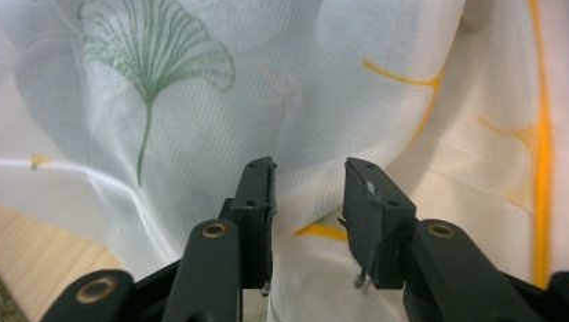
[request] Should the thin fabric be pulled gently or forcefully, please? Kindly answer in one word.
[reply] Gently
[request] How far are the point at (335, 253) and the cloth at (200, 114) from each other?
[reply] Around 0.096 m
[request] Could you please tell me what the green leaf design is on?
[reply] On the pale fabric
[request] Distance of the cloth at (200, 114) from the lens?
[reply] Around 0.156 m
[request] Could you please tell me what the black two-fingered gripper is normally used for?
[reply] It is normally used for grasping and holding objects.
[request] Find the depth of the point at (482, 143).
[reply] Around 0.146 m
